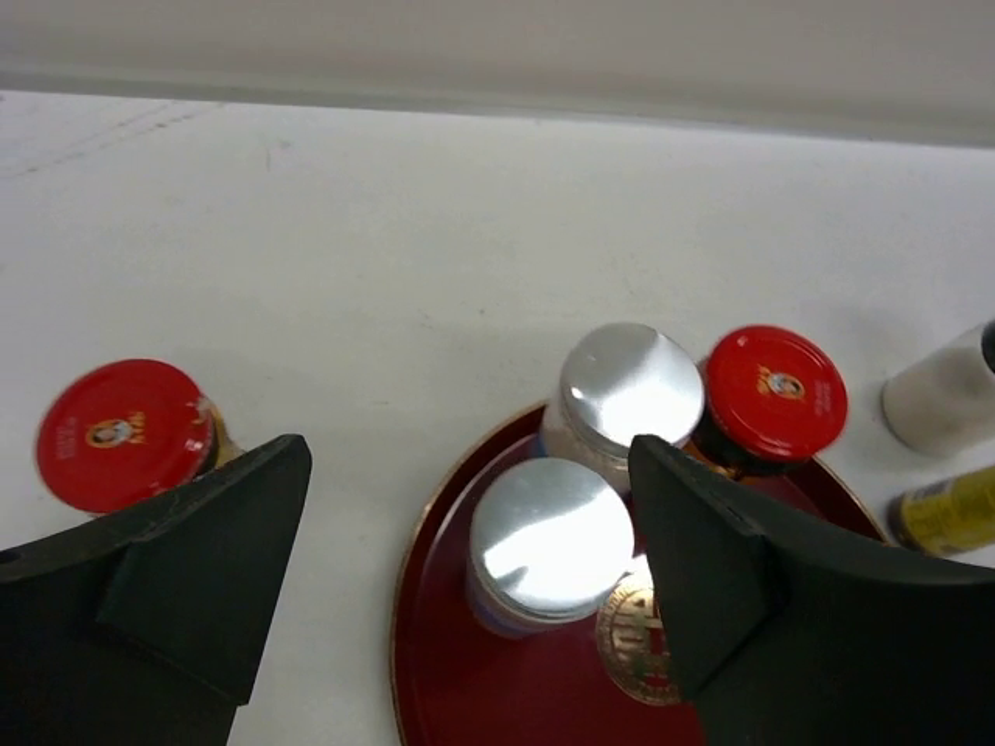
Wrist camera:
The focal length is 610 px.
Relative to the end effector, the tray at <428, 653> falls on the left.
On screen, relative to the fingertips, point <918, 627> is lower.
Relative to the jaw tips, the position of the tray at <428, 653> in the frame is lower.
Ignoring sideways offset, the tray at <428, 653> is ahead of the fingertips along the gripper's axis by 14 mm.
